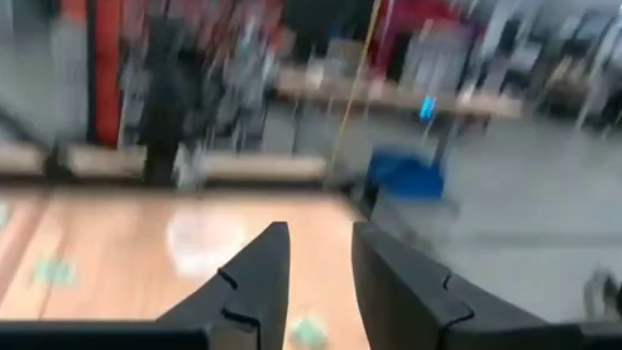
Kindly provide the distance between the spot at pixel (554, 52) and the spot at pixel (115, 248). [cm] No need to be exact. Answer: 542 cm
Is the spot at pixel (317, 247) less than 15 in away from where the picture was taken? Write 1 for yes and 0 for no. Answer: 0
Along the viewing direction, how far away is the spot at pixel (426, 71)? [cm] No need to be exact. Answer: 267 cm
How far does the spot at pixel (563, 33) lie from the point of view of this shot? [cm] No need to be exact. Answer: 472 cm
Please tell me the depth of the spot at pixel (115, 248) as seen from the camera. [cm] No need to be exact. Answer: 56 cm
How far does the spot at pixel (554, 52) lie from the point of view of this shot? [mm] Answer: 4793 mm
